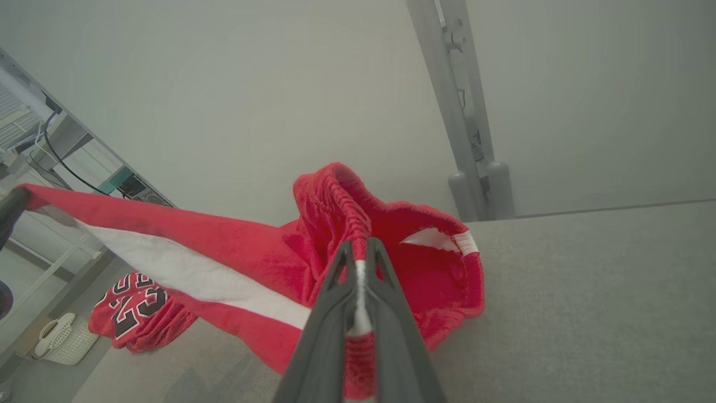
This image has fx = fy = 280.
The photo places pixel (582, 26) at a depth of 34.2 cm.
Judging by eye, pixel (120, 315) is 38.3 cm from the camera.
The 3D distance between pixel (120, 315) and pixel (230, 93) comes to 43.9 cm.
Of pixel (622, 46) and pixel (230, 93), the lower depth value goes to pixel (622, 46).
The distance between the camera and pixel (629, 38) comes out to 33.3 cm.
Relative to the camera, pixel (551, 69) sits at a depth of 38.9 cm.
